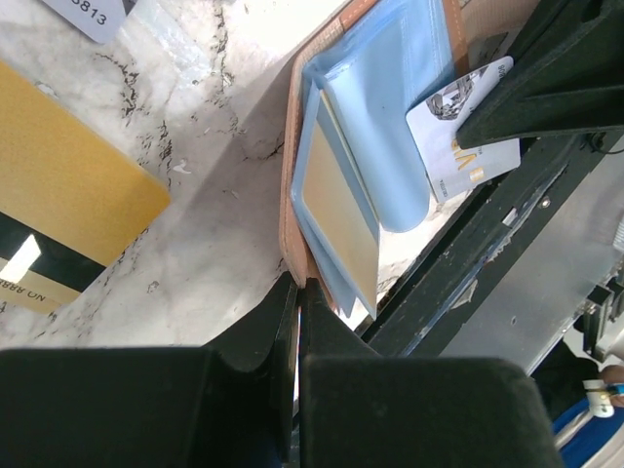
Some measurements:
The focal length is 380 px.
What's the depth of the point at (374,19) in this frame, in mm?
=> 147
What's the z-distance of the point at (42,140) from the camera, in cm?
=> 10.9
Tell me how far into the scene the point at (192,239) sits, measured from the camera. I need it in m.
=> 0.157
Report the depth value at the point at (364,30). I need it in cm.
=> 14.5
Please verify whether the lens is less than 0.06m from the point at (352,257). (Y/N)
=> N
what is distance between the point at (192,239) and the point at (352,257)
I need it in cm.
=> 6.6
